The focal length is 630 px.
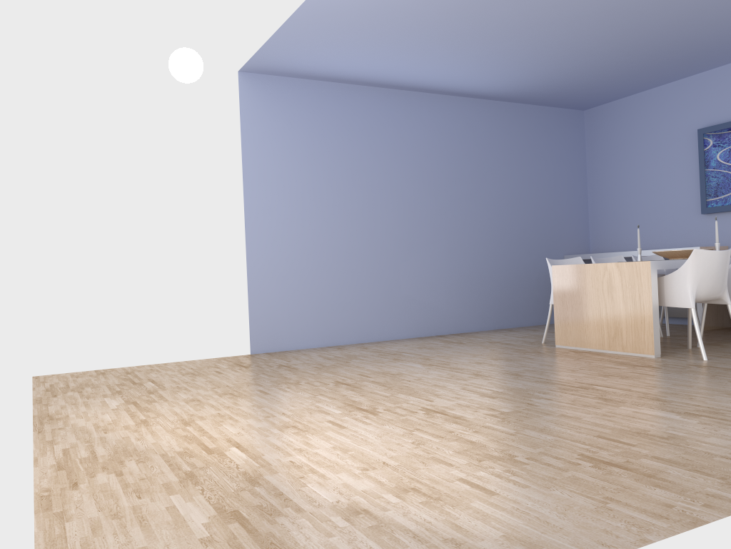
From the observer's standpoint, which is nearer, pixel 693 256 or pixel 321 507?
pixel 321 507

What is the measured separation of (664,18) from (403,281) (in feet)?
11.2

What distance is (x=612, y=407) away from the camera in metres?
3.14

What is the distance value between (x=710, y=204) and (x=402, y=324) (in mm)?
3460

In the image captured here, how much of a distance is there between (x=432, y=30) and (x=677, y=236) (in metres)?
3.80

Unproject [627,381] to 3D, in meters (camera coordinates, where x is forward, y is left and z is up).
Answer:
(3.81, -1.57, -0.64)

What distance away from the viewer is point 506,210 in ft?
24.7

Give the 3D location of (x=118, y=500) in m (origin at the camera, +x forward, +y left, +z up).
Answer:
(2.10, 0.82, -0.75)

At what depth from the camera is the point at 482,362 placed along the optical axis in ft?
15.8

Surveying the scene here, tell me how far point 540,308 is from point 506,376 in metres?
3.78

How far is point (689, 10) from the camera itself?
199 inches

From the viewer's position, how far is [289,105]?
6.27 m

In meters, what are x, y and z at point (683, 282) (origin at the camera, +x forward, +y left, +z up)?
(4.62, -2.32, -0.05)

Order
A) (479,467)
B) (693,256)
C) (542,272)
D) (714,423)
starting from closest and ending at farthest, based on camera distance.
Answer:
(479,467), (714,423), (693,256), (542,272)

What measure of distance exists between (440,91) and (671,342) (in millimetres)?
3531

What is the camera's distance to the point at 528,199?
25.3 feet

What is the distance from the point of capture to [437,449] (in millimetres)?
2523

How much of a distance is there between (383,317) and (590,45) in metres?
3.29

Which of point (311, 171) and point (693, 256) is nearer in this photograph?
point (693, 256)

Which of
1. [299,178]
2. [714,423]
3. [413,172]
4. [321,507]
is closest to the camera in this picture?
[321,507]

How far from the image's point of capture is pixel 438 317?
7046 mm

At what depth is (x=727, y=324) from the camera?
6.52m

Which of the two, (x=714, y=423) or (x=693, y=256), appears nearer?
(x=714, y=423)
